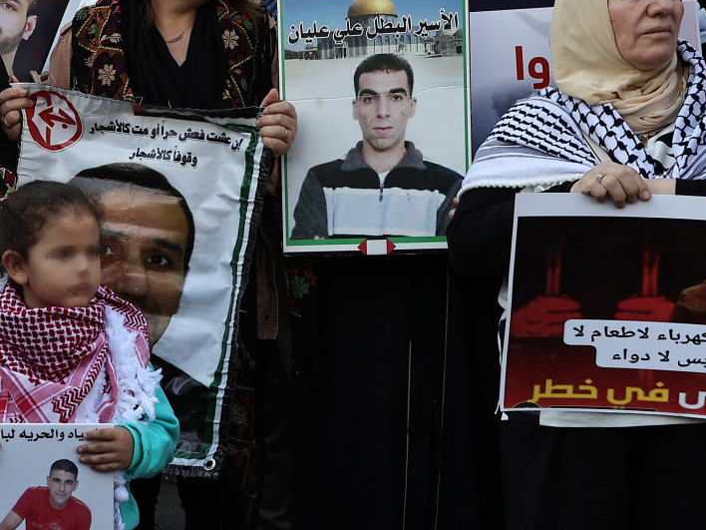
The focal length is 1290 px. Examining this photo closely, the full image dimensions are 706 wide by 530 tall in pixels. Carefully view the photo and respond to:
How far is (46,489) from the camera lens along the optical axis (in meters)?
2.90

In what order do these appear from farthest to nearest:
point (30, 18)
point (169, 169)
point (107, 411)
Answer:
point (30, 18), point (169, 169), point (107, 411)

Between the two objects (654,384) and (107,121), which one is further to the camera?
(107,121)

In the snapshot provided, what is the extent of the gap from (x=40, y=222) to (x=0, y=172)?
0.77m

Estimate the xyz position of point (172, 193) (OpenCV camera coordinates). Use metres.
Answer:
(-0.51, -0.20, 3.65)

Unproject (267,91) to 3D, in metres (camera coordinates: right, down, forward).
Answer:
(-0.26, -0.53, 3.92)

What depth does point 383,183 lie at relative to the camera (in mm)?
3658

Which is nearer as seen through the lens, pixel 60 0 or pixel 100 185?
pixel 100 185

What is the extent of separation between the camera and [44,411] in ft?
9.98

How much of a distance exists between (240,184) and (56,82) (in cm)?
69

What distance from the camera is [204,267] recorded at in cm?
363

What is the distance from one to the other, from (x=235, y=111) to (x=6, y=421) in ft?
3.64

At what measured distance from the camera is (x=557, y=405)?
3.13 m

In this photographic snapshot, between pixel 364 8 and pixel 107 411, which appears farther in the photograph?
pixel 364 8

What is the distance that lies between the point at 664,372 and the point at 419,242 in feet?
2.73

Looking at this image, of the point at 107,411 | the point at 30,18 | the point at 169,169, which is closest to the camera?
the point at 107,411

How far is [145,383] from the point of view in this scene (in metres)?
3.15

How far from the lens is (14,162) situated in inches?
153

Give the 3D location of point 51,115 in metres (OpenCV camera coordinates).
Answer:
(-0.86, -0.43, 3.66)

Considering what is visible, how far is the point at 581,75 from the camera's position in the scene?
11.1 feet

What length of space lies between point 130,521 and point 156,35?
146 centimetres

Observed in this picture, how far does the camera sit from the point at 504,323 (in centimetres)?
331

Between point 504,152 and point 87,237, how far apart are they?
3.55ft
